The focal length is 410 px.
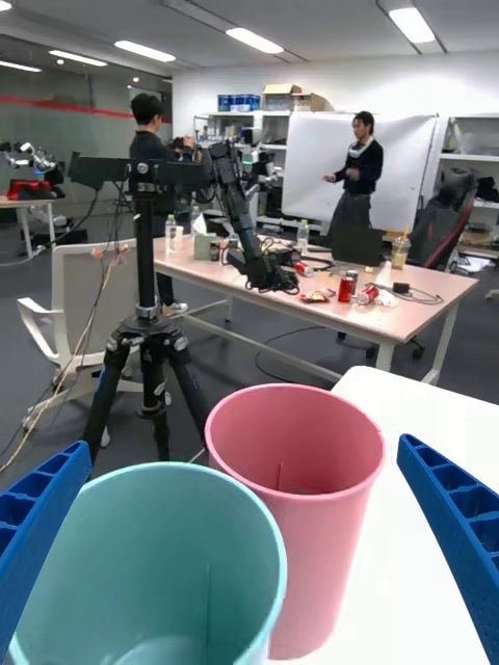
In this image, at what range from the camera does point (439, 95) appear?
577.0 centimetres

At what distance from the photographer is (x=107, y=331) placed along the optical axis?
1.89 metres

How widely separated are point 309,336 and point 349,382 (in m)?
2.35

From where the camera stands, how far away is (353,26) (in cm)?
507.0

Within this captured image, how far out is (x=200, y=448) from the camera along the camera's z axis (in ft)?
6.31

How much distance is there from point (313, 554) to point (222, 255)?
78.77 inches

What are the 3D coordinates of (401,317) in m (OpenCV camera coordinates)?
(0.593, -0.066, 1.567)

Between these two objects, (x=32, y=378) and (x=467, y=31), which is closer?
(x=32, y=378)

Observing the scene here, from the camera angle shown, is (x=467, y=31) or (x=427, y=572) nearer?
(x=427, y=572)

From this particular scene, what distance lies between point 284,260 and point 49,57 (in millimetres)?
6187

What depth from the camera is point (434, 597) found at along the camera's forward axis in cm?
46.0

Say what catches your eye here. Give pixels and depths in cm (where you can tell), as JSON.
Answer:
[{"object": "light blue bin", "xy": [157, 567], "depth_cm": 33.9}, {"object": "pink bin", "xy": [303, 488]}]

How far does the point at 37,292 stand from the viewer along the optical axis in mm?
3824

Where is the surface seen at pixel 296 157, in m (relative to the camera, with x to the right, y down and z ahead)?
(0.758, -2.739, 6.277)

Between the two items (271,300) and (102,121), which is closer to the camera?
(271,300)

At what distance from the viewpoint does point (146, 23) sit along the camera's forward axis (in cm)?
529.9

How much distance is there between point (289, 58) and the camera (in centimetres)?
635.8

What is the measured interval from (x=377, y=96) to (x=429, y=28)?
1228 mm
